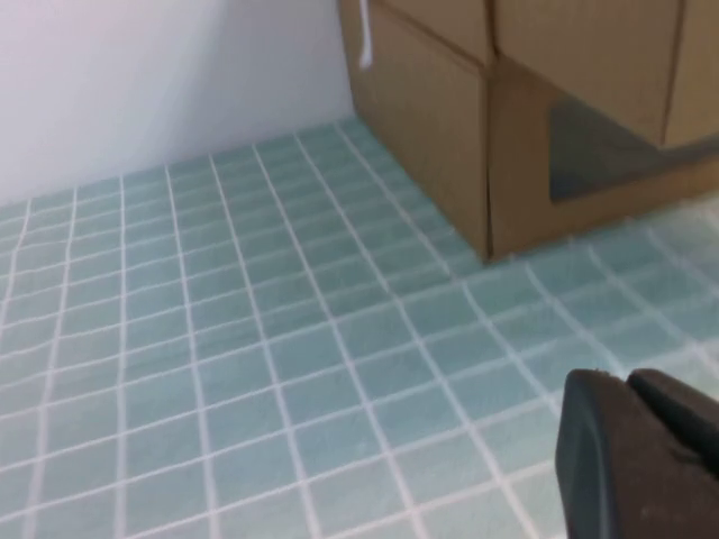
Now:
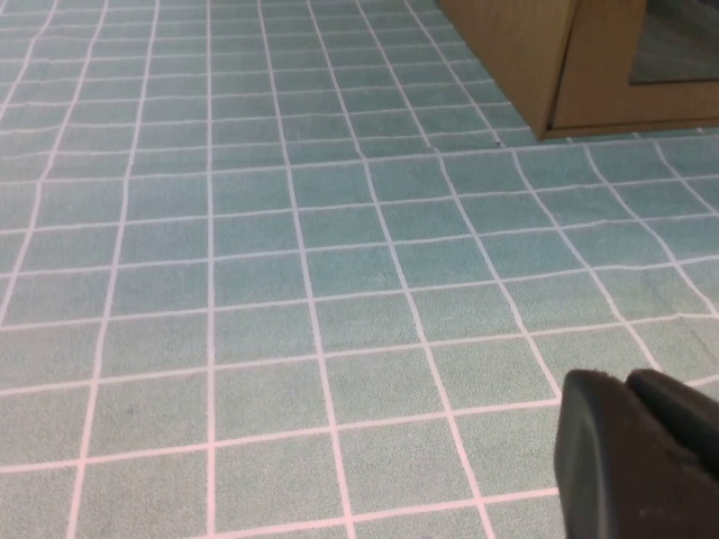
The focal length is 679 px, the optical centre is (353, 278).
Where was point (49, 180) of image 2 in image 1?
[50, 403]
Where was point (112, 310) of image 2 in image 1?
[126, 529]
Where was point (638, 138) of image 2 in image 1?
[573, 243]
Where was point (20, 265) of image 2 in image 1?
[36, 498]
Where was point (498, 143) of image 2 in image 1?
[449, 275]
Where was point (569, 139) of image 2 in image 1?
[511, 257]
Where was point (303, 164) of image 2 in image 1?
[278, 336]
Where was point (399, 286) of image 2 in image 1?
[381, 450]
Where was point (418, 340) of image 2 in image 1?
[405, 508]
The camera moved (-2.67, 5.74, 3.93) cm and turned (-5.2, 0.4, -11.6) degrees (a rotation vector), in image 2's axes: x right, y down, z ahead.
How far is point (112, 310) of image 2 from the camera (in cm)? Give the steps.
Match in image 1: (126, 529)
Lens distortion: small
Without the rotation = (126, 529) rotated by (5.2, -0.4, 11.6) degrees = (88, 413)
Parallax in y = 413 - 310 = 103 px
Pixels from centre = 413 - 278 = 135 px
Depth = (focal length * move down - pixels from centre * move ahead) / parallax = (679 * 5.74 - 135 * 3.93) / 103 = (3897.46 - 530.55) / 103 = 3366.91 / 103 = 32.7 cm
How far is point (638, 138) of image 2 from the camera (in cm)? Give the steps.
Match in image 1: (573, 243)
Lens distortion: small
Without the rotation = (573, 243) rotated by (5.2, -0.4, 11.6) degrees = (578, 226)
Parallax in y = 226 - 138 = 88 px
Pixels from centre = 226 - 278 = -52 px
Depth = (focal length * move down - pixels from centre * move ahead) / parallax = (679 * 5.74 - (-52) * 3.93) / 88 = (3897.46 - (-204.36)) / 88 = 4101.82 / 88 = 46.6 cm
